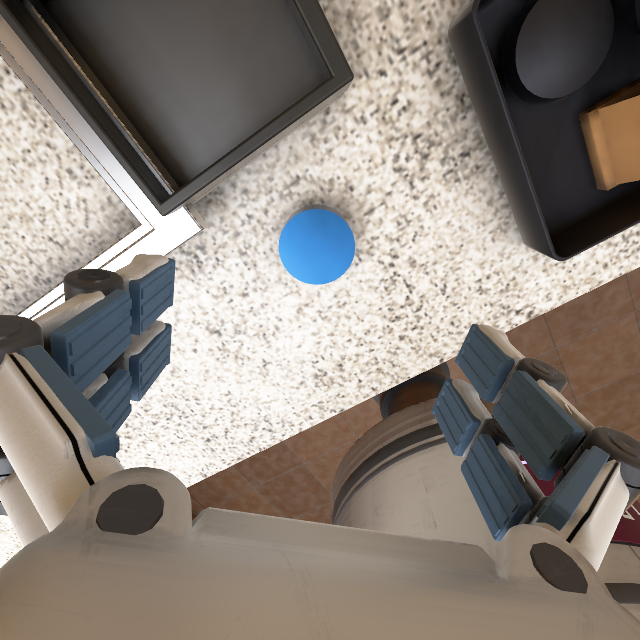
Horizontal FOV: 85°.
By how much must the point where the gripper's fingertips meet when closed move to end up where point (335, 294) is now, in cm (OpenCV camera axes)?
(1.5, -3.3, 16.9)

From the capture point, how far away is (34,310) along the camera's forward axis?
0.278 meters

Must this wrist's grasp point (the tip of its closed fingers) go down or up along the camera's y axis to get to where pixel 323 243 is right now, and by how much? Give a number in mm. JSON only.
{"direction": "up", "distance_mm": 69}

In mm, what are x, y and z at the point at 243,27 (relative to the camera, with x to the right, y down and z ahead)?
(-47, -179, 214)

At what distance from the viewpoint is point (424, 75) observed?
0.807 ft

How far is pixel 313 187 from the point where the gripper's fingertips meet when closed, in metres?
0.173

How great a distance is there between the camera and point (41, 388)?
6.2cm

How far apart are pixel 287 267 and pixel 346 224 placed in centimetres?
5.7

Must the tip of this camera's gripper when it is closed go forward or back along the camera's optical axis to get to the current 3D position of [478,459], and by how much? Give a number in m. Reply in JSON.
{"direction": "back", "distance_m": 0.024}

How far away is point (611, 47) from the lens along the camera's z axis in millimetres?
238

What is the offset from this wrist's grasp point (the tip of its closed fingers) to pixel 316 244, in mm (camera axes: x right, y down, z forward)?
(-2, -68, 124)

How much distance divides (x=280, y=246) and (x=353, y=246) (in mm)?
57

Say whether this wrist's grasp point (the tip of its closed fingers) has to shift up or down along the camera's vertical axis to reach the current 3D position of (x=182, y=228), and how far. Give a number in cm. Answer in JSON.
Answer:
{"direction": "up", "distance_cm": 7.4}

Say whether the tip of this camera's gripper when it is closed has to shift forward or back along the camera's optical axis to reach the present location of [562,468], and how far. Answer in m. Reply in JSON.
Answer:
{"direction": "back", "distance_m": 0.048}

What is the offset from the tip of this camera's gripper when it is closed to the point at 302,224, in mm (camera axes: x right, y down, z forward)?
(-12, -82, 117)

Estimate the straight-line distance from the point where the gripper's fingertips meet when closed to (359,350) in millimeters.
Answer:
201

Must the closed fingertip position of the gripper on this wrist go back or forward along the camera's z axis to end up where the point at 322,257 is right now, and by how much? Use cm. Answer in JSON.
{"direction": "forward", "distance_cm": 12.8}

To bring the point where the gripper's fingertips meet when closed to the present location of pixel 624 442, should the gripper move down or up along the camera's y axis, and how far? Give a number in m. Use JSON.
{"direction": "down", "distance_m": 0.021}

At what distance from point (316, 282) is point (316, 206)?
2.34 inches

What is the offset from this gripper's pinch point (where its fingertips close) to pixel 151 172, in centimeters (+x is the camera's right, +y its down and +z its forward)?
(-10.9, -10.6, 8.0)
